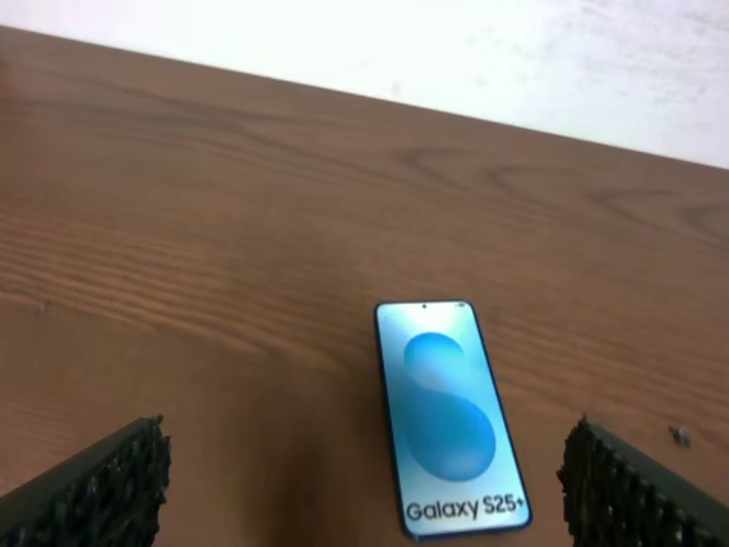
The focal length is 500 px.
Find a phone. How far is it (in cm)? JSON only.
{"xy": [462, 496], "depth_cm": 27.9}
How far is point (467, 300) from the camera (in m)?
0.385
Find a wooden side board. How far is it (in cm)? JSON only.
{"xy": [158, 218], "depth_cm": 40.4}
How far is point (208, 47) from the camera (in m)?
0.553
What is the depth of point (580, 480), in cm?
9.1
